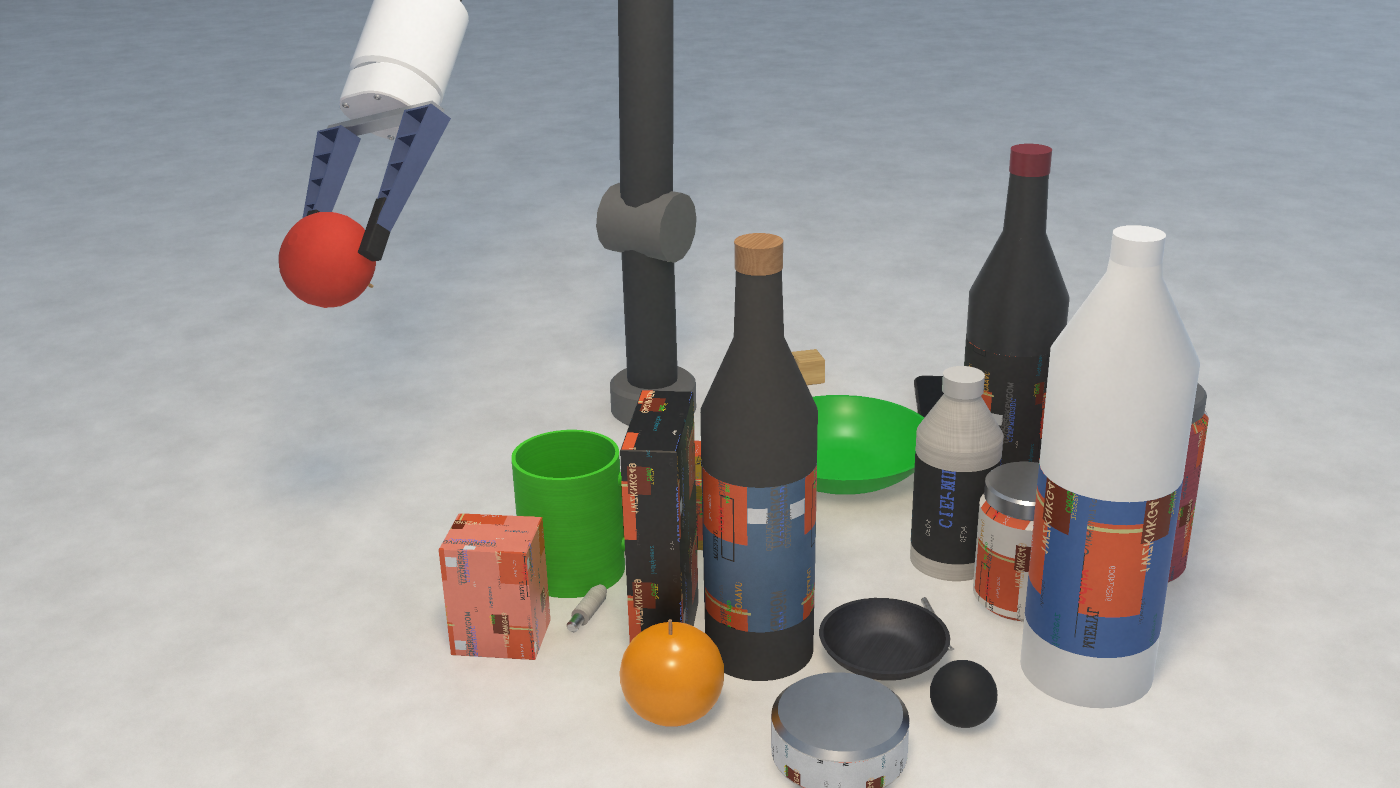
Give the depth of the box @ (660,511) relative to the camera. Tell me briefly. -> 88.3 cm from the camera.
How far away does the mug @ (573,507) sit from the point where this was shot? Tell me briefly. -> The mug @ (573,507) sits about 99.4 cm away.
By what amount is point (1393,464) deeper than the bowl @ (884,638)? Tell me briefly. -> Just about 22.3 cm.
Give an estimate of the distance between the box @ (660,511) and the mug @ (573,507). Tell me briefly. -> Around 13.0 cm.
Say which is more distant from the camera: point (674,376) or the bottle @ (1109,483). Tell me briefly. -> The more distant is point (674,376).
